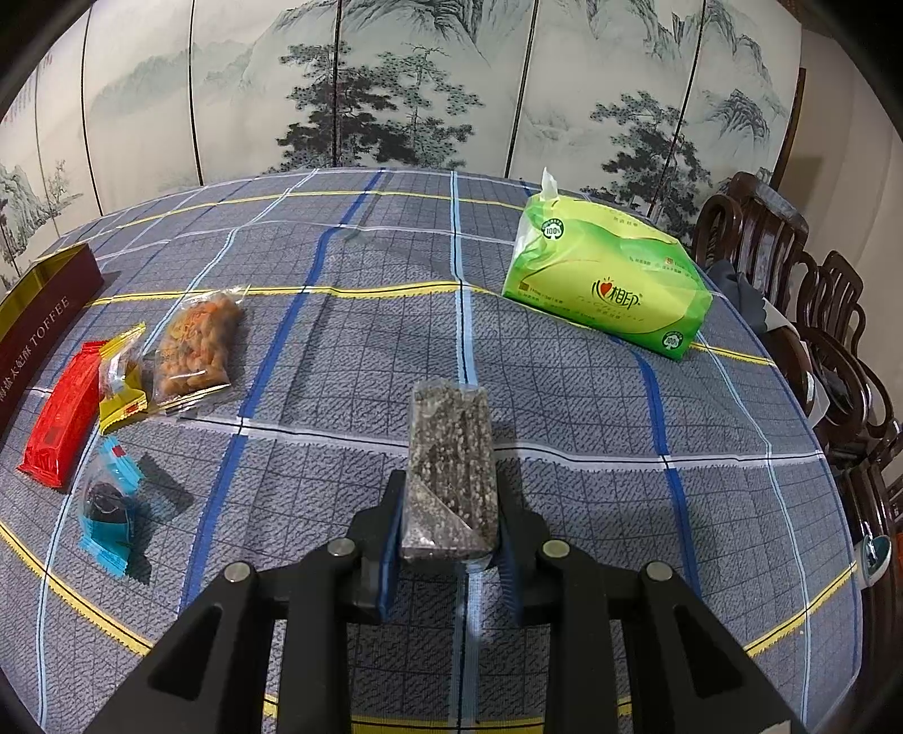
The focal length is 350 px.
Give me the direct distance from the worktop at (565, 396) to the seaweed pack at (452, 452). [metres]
0.089 metres.
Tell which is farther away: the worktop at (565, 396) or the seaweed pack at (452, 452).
The worktop.
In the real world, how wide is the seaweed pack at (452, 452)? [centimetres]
2.7 centimetres.
